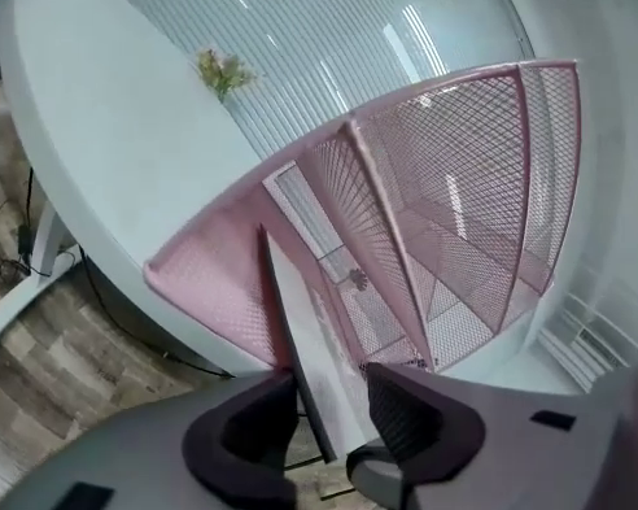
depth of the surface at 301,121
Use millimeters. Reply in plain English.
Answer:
Relative to the camera, the surface at 301,121 sits at a depth of 539mm.
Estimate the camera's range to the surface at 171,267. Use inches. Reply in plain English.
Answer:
The z-distance from the camera to the surface at 171,267 is 2.7in.
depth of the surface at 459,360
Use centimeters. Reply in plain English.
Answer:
The z-distance from the camera to the surface at 459,360 is 16.3cm.
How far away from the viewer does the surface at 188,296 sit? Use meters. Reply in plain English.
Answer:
The distance between the lens and the surface at 188,296 is 0.070m.
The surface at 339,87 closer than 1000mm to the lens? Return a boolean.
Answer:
True
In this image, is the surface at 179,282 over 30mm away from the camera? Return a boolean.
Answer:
True
